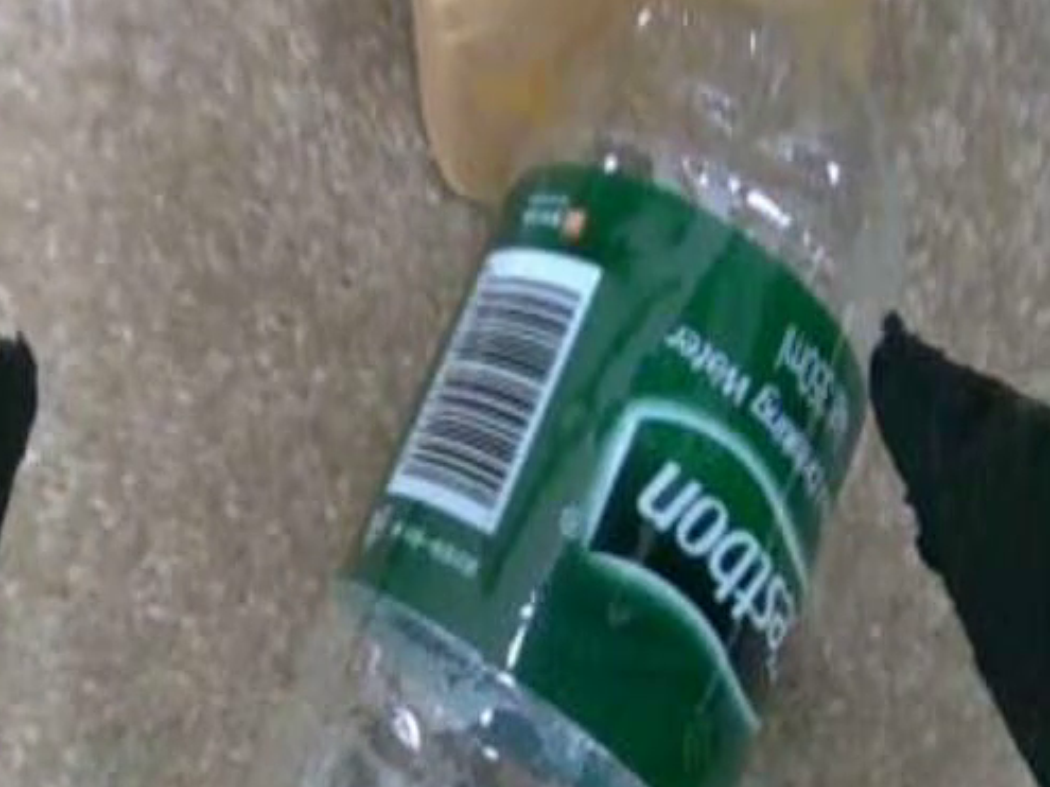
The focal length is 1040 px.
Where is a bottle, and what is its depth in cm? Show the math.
Pixel: (493, 781)
Opposite edges: (376, 503), (790, 635)
Size in pixels = sqrt((790 - 376)^2 + (635 - 503)^2) = 435 px
True size ≈ 5.8 cm
Depth = focal length * true size / size in pixels = 1040 * 5.8 / 435 = 13.9 cm
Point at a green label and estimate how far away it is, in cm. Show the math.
Pixel: (626, 452)
Opposite edges: (420, 400), (808, 567)
Size in pixels = sqrt((808 - 420)^2 + (567 - 400)^2) = 422 px
True size ≈ 5.5 cm
Depth = focal length * true size / size in pixels = 1040 * 5.5 / 422 = 13.6 cm
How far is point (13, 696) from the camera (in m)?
0.185
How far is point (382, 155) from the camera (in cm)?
21.4
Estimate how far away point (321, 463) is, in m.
0.196
